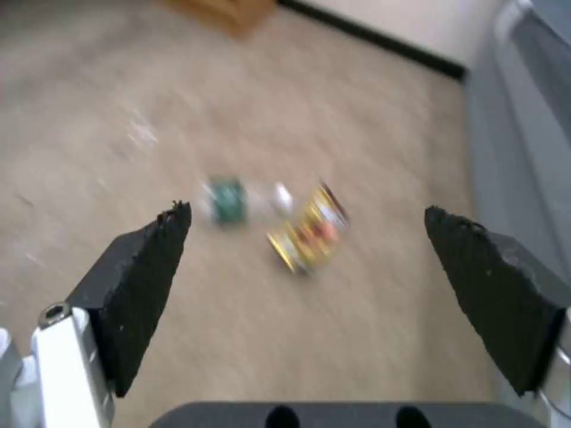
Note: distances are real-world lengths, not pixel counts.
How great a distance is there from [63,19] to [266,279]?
933 millimetres

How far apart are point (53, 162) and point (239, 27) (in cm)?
68.9

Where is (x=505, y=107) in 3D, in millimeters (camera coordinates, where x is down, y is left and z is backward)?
(-189, -517, -680)

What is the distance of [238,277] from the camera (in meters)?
0.506

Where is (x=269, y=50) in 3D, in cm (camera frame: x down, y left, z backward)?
(-44.0, 6.1, -103.4)

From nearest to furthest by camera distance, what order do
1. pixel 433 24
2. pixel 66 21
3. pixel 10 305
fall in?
pixel 10 305
pixel 66 21
pixel 433 24

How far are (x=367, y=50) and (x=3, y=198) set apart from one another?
3.940 feet

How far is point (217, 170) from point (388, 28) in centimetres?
95.3

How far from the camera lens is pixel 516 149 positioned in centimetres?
58.0

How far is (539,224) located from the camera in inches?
17.57

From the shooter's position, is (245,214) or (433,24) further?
(433,24)

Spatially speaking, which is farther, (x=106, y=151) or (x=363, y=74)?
(x=363, y=74)

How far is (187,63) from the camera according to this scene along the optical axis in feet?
2.894

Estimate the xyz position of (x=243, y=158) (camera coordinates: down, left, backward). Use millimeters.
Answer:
(-100, 102, -686)

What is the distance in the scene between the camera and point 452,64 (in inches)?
46.70

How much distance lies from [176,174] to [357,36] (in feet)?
3.276

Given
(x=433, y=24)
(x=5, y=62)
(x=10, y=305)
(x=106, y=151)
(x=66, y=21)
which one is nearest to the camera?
(x=10, y=305)

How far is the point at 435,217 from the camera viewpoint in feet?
0.385

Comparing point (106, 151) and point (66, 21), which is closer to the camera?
point (106, 151)

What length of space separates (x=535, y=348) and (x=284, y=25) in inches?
50.12

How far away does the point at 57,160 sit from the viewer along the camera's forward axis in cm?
57.7

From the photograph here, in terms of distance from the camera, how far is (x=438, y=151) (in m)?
0.867

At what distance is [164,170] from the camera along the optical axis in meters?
0.615
